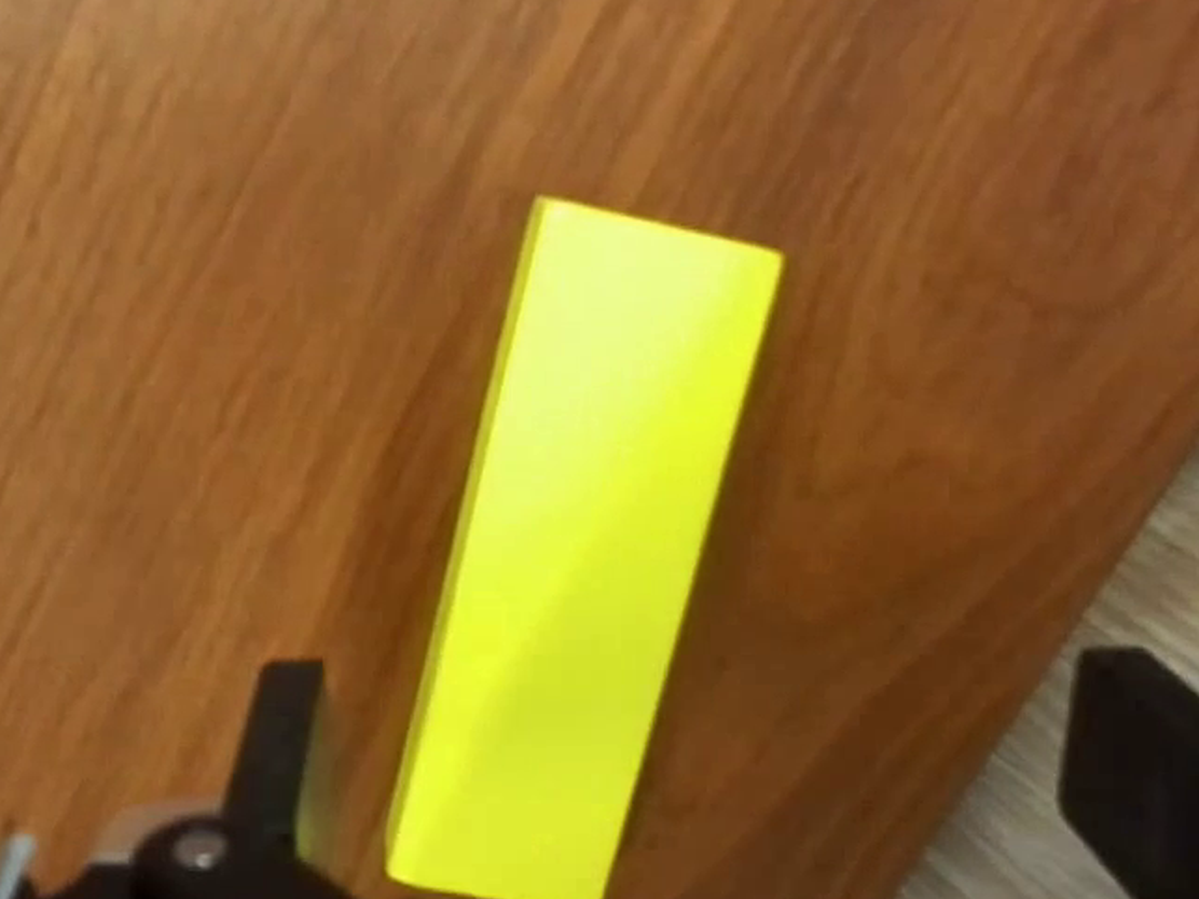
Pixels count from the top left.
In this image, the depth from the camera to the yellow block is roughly 160 mm.
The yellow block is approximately 30 mm in width.
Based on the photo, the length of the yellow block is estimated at 89 mm.
